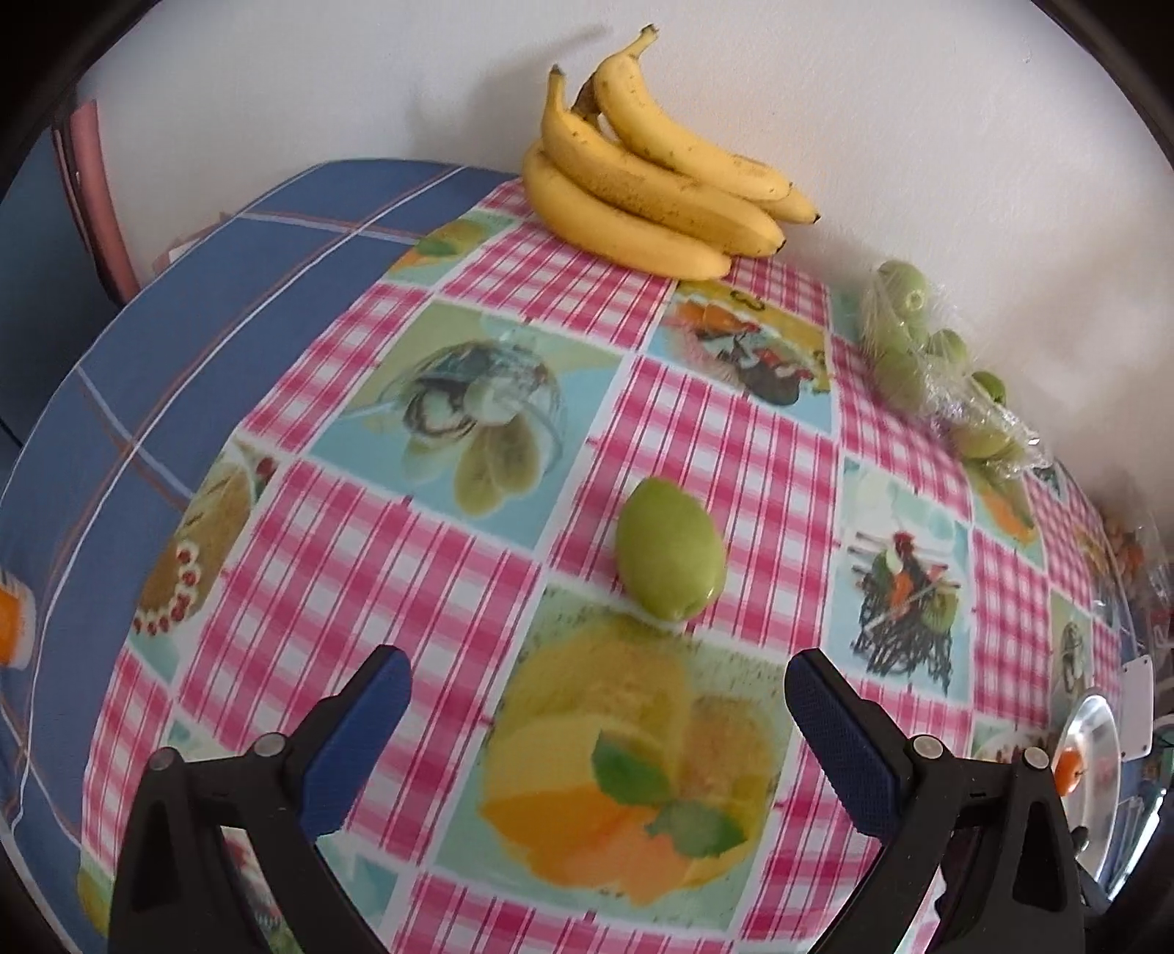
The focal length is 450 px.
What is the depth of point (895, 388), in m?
0.240
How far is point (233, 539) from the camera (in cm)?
15.1
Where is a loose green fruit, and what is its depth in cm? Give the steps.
Position in the image: (670, 556)
Edges: (617, 517), (721, 591)
Size in pixels = √((721 - 617)² + (591 - 517)²) = 128 px
Actual size ≈ 4.5 cm
Distance = focal length · actual size / size in pixels = 450 · 4.5 / 128 = 15.8 cm
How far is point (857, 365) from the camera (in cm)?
27.8
